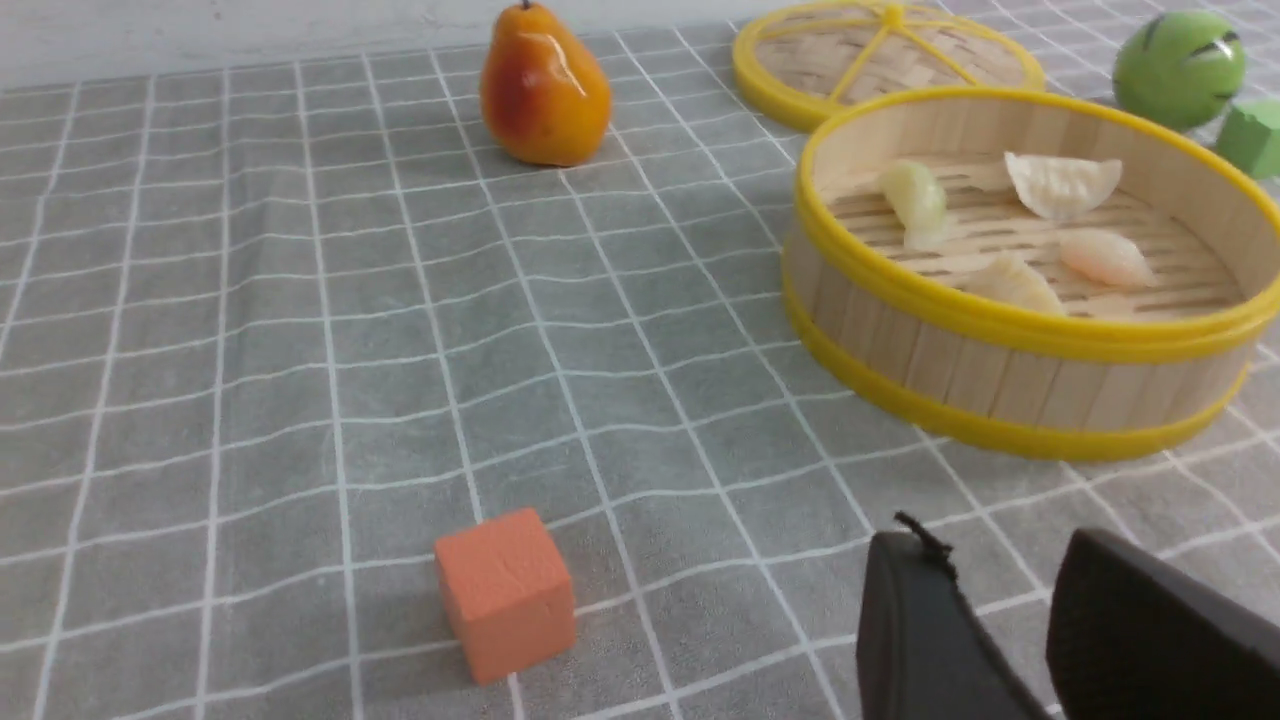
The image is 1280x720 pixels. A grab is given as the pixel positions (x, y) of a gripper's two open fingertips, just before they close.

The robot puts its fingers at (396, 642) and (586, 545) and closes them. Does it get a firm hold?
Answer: Yes

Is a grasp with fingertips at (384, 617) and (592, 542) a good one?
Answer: Yes

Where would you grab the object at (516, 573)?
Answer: [[421, 645], [588, 578]]

